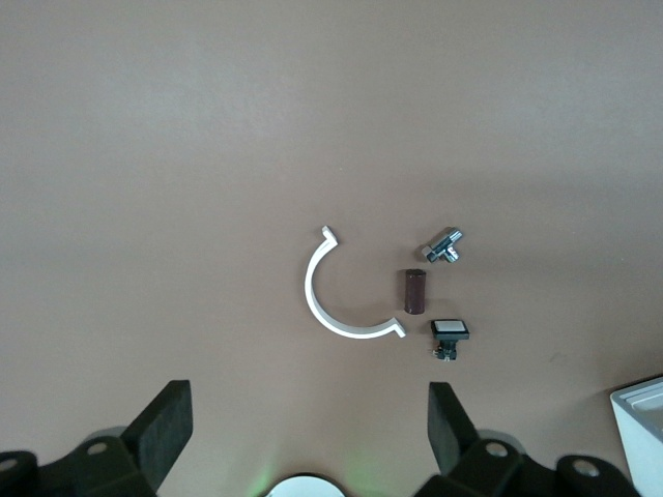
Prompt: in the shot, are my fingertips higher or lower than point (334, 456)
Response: higher

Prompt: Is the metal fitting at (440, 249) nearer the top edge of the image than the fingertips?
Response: yes

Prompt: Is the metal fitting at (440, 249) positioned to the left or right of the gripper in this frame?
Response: right

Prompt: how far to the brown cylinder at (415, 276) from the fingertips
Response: 42.3 centimetres

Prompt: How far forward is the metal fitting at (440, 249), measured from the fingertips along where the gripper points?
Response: 40.1 centimetres

